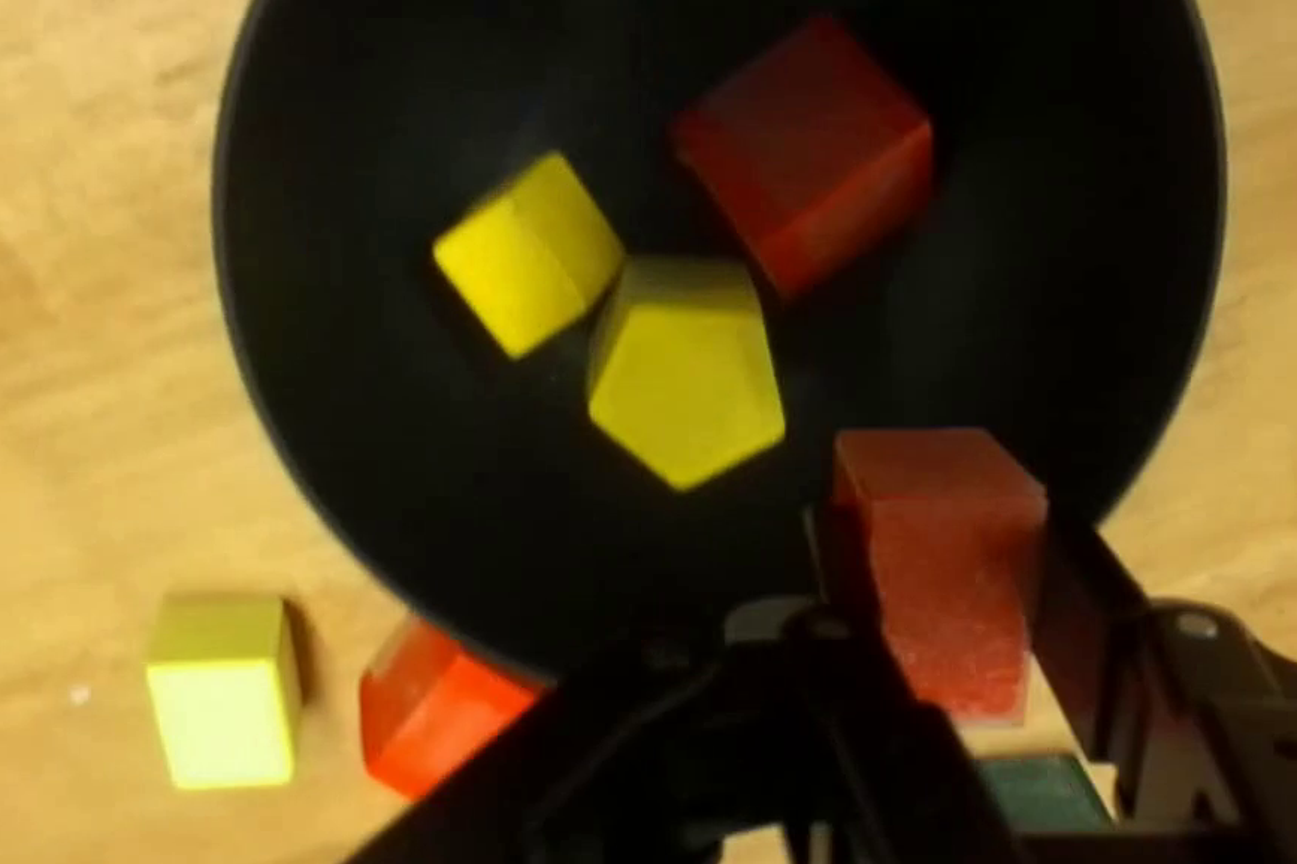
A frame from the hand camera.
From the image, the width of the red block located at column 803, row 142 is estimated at 1.6 inches.
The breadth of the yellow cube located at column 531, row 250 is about 1.4 inches.
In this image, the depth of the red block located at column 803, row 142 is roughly 8.5 inches.
